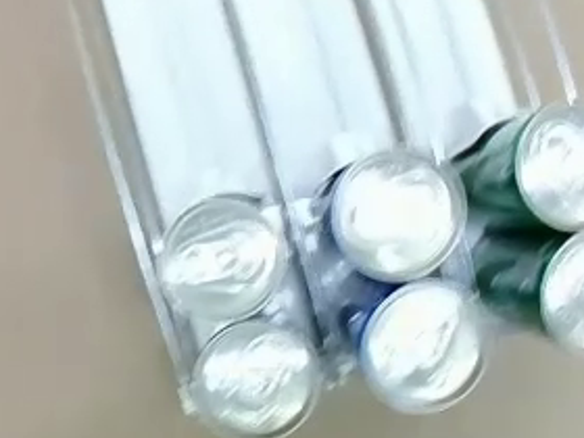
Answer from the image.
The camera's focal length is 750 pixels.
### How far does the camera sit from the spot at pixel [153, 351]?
Approx. 43.3 cm

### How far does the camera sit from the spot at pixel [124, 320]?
Approx. 43.2 cm

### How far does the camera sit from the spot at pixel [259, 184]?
Approx. 42.8 cm

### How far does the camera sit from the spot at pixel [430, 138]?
Approx. 43.1 cm

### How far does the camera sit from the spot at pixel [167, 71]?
Approx. 42.9 cm

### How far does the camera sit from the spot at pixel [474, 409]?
Approx. 43.8 cm

